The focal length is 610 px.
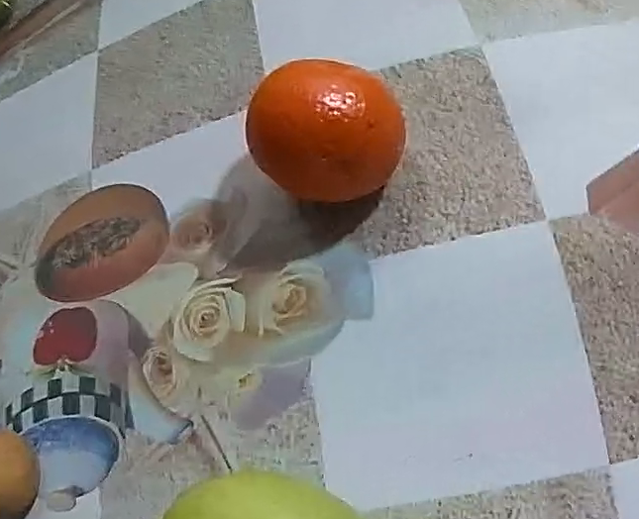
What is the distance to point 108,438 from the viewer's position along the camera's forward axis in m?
0.158

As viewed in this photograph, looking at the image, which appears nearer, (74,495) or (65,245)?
(74,495)

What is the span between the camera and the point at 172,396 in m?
0.157

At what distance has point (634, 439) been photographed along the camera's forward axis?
0.391 ft

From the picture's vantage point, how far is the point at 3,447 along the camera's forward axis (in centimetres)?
14.8

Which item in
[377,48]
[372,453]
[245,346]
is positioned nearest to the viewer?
[372,453]

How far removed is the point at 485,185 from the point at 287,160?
0.171 ft

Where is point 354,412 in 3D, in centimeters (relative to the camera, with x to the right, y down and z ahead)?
(0.8, 3.6, 14.1)

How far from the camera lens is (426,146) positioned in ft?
0.539

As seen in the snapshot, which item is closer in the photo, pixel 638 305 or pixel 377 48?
pixel 638 305

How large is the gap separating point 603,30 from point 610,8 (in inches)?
0.44

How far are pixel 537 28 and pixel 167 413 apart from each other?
0.157m

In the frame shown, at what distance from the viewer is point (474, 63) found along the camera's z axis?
0.559ft

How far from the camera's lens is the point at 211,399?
15.3 centimetres

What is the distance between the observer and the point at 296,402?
0.146 meters

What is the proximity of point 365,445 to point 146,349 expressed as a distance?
2.70 inches

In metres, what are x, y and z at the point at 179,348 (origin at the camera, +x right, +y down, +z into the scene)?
(-0.038, 0.024, 0.162)

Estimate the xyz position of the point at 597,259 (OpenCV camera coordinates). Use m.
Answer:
(0.068, -0.002, 0.138)

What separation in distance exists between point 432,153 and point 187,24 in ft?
0.366

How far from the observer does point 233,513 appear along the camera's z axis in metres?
0.107

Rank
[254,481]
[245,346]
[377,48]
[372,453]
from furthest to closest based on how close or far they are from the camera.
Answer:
1. [377,48]
2. [245,346]
3. [372,453]
4. [254,481]

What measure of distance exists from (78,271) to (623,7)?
19.4cm

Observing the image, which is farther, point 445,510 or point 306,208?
point 306,208
